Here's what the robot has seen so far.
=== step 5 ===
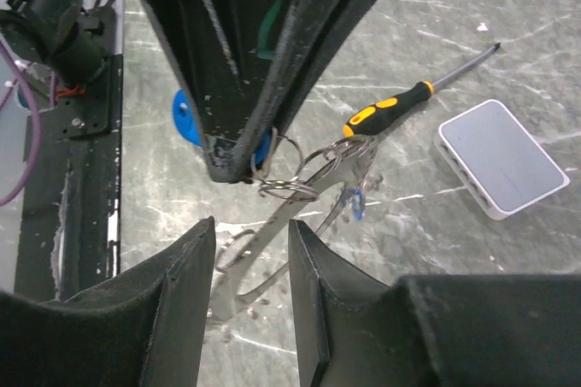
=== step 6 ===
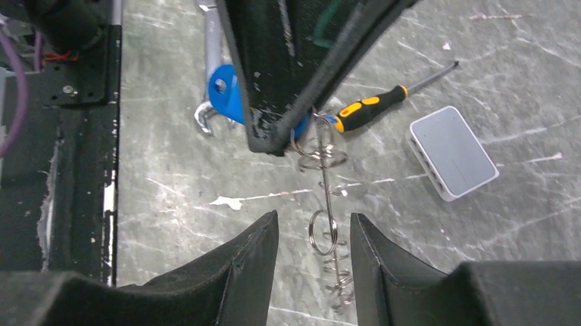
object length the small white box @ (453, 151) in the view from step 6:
0.103 m
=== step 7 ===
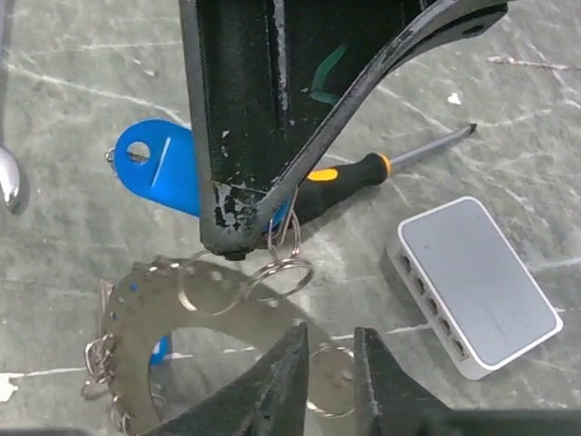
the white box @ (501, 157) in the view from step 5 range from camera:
0.341 m
